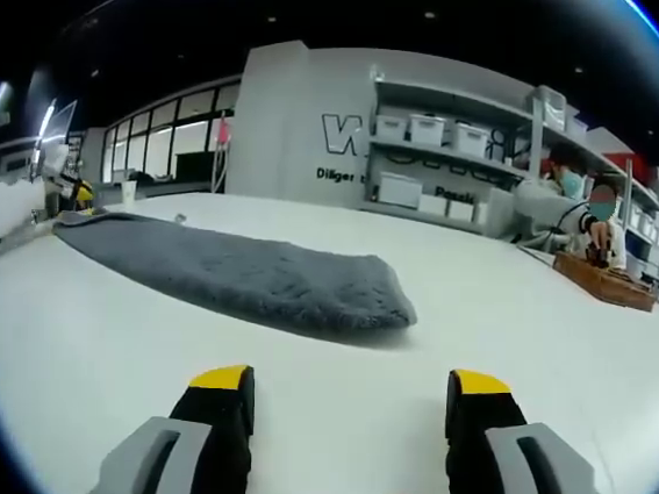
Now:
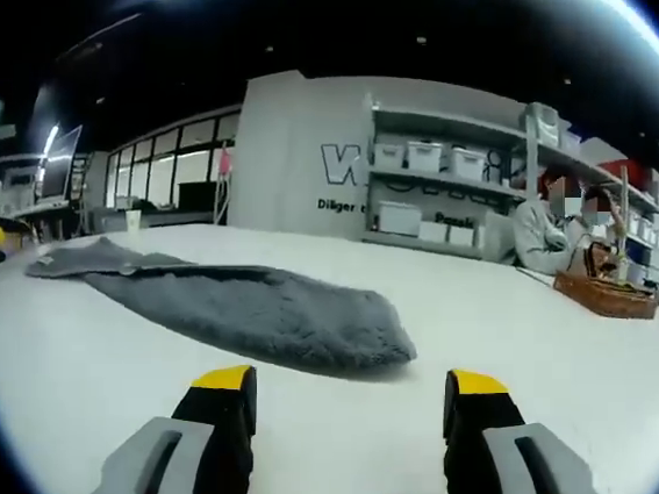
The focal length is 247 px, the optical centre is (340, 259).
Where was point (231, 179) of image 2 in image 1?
[230, 149]
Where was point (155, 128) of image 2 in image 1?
[152, 100]
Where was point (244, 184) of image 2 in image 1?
[243, 153]
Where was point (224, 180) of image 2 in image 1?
[223, 150]
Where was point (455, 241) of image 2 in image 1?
[454, 215]
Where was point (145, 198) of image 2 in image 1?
[142, 170]
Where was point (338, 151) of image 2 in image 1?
[339, 121]
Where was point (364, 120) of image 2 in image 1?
[367, 91]
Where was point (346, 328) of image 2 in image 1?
[343, 289]
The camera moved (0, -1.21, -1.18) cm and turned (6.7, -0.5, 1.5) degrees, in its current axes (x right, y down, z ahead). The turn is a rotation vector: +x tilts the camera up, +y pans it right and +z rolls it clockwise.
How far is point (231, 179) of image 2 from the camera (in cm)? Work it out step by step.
Match in image 1: (230, 149)
Lens distortion: too large to triangulate
Depth ≈ 274.3 cm
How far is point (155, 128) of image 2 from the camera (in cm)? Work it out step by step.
Match in image 1: (152, 100)
Lens distortion: too large to triangulate
Depth ≈ 354.4 cm
